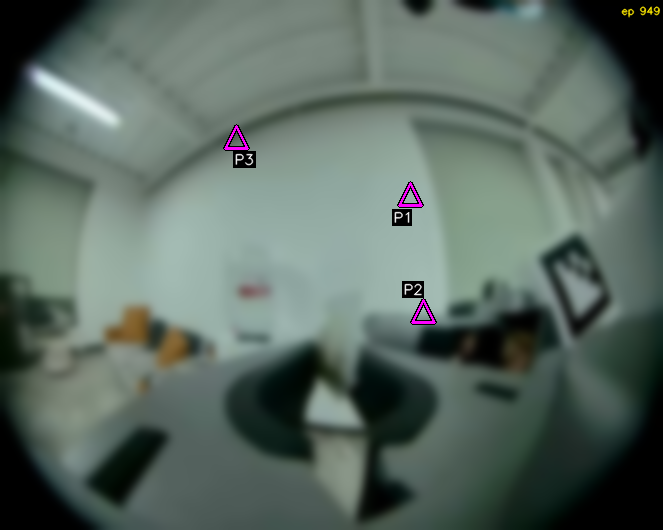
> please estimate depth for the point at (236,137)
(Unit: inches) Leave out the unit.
51.0
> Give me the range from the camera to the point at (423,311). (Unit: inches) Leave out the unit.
31.3
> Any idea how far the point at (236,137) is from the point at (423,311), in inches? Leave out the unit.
93.2
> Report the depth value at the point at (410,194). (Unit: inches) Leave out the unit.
34.9
